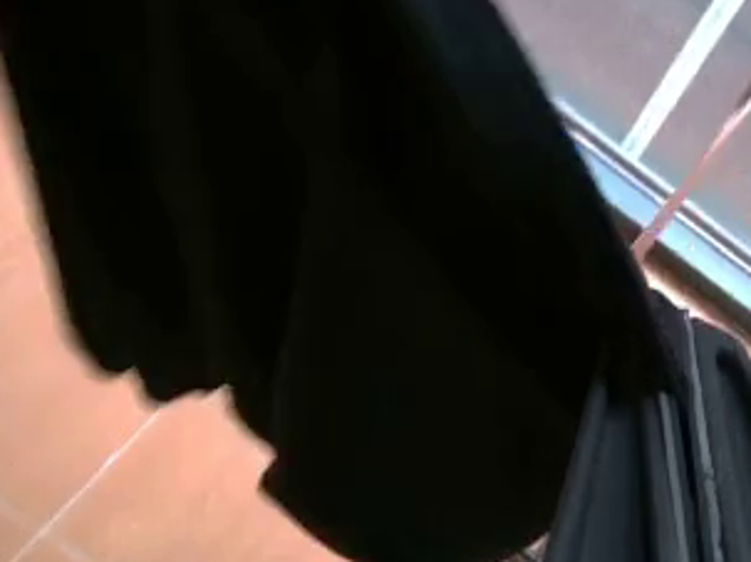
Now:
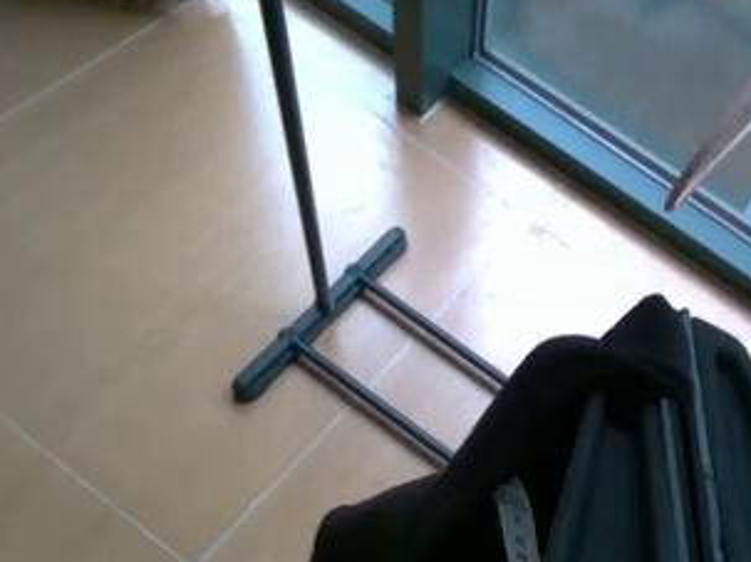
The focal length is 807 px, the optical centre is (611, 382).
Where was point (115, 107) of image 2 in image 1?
out of view
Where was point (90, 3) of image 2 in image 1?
out of view
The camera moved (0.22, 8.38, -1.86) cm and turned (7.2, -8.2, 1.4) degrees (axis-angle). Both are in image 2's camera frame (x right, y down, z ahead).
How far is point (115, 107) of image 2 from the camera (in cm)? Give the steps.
In image 1: out of view, so can't triangulate
Depth ≈ 141.7 cm
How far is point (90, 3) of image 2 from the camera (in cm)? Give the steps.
In image 1: out of view, so can't triangulate
Depth ≈ 149.8 cm
